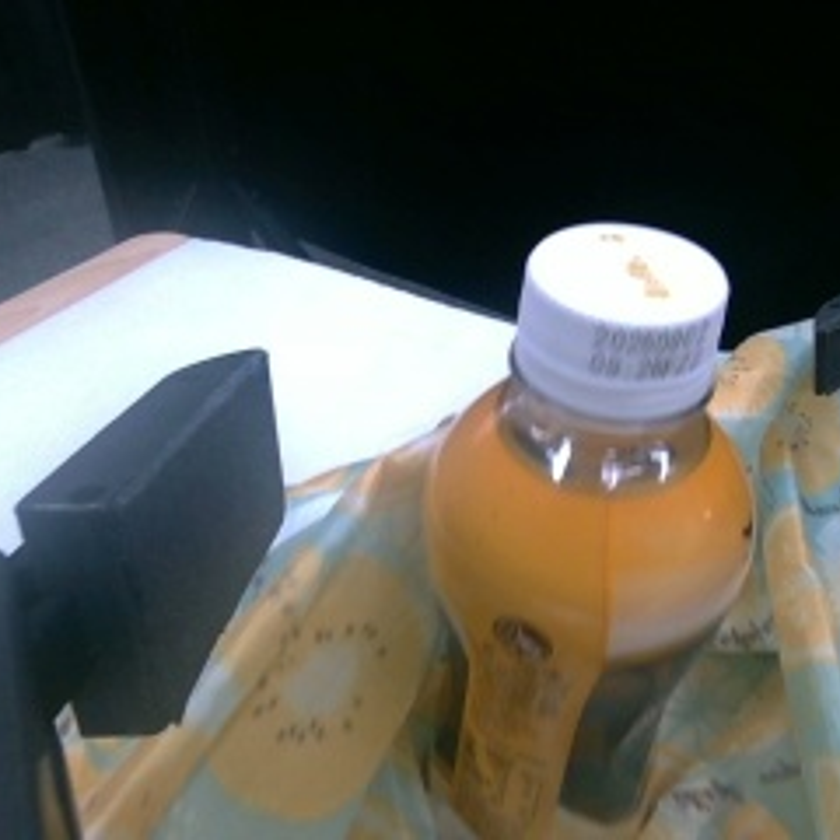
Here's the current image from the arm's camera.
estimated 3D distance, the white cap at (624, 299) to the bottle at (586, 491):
32mm
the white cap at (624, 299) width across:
30mm
